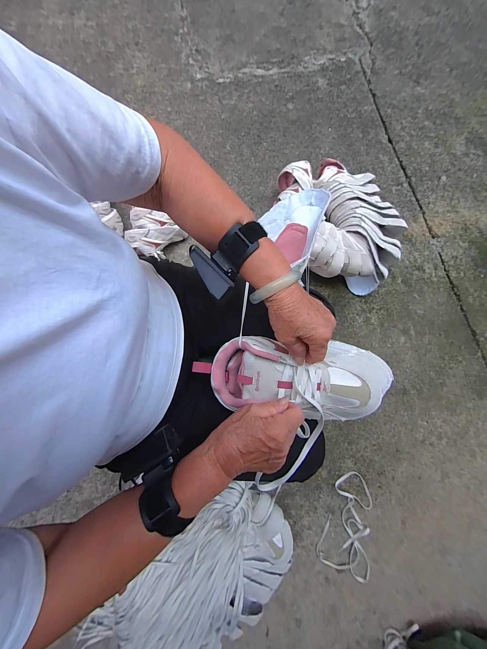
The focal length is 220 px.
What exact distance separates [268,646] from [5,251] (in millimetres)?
1141

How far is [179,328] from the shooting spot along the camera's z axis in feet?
1.094

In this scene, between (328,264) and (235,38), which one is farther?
(235,38)

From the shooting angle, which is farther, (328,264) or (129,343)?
(328,264)

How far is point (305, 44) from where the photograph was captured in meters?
1.097

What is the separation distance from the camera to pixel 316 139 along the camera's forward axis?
3.271ft

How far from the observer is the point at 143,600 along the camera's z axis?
533mm

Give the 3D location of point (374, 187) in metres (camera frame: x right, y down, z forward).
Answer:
(0.488, -0.508, 0.830)

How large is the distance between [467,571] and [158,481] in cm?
104.8

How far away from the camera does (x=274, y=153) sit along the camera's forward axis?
3.248 feet

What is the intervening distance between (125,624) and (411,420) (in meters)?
0.967

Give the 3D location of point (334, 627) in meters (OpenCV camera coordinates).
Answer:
(0.263, 0.874, 0.644)

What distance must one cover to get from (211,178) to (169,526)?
35.5cm

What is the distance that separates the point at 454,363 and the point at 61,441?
108.8 centimetres

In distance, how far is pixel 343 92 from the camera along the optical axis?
106.2 cm

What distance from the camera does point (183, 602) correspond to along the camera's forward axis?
1.725 feet

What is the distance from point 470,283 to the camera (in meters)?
0.855

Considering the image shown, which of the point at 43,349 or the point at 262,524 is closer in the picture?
the point at 43,349

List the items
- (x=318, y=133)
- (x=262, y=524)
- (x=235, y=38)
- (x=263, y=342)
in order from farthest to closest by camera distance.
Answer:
(x=235, y=38) > (x=318, y=133) > (x=262, y=524) > (x=263, y=342)

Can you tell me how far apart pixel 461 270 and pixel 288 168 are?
0.771m

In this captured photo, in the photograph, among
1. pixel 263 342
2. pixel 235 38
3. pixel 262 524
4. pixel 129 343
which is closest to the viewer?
pixel 129 343

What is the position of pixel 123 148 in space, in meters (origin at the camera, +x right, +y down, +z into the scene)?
(-0.102, -0.150, 0.190)

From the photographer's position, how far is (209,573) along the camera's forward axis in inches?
21.13
